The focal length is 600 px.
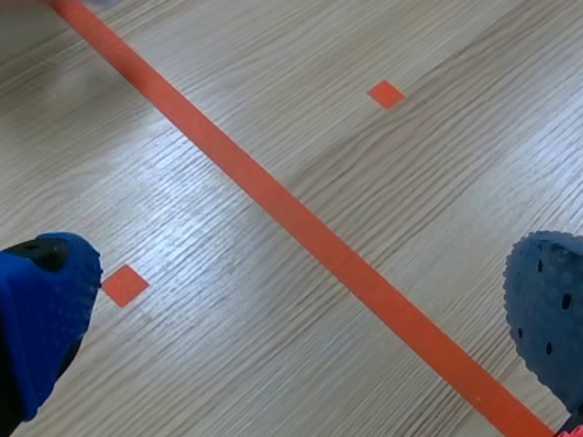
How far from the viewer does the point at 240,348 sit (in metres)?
0.31

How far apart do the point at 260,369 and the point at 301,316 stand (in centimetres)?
3.7

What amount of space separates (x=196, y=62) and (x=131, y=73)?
4.5 centimetres

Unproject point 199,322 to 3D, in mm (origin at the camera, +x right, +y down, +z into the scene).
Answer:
(-49, 56, 316)

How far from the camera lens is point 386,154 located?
38.6cm

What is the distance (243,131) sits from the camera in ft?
1.26

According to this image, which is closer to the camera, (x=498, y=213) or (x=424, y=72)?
(x=498, y=213)

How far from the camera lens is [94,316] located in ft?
1.03

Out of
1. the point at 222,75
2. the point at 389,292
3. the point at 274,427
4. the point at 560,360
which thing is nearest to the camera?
the point at 560,360

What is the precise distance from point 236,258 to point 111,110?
0.14m

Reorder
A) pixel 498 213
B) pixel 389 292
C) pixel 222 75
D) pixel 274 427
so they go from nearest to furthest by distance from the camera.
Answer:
pixel 274 427, pixel 389 292, pixel 498 213, pixel 222 75

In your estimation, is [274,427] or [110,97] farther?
[110,97]

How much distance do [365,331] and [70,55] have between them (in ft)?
0.90

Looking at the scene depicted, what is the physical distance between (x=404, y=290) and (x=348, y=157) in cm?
9.5

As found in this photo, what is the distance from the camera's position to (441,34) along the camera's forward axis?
44.8 cm

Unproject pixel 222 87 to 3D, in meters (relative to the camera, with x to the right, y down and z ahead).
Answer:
(-0.047, -0.088, 0.403)

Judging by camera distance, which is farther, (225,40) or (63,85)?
(225,40)

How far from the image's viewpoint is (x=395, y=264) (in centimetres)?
34.5

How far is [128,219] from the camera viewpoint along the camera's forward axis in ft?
1.13

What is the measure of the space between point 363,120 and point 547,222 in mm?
130

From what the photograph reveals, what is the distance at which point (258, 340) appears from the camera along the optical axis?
314 millimetres

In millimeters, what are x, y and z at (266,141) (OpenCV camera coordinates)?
(-16, -49, 383)

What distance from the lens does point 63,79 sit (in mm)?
396
